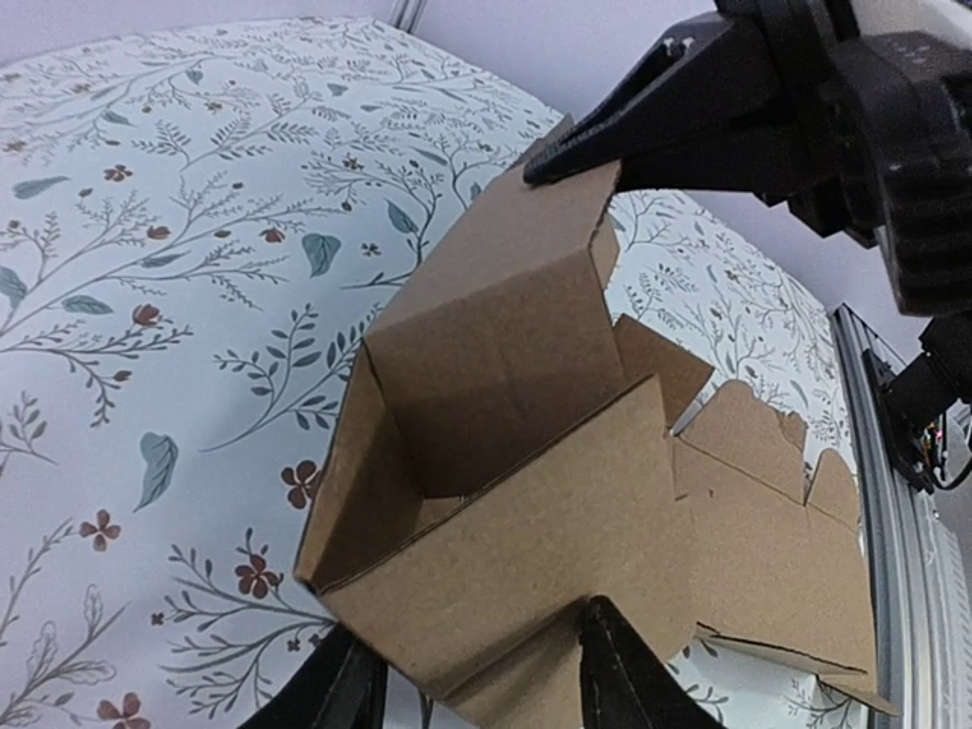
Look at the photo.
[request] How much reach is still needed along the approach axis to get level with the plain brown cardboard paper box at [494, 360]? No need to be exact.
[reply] 3 centimetres
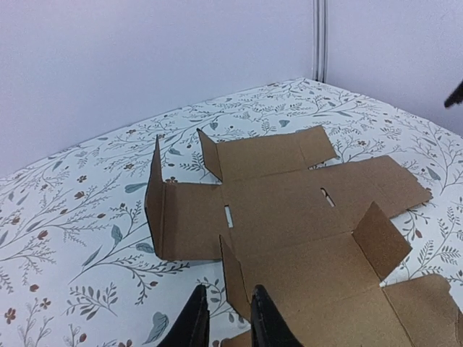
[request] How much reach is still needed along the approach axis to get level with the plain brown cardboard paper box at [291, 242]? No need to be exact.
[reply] 10 centimetres
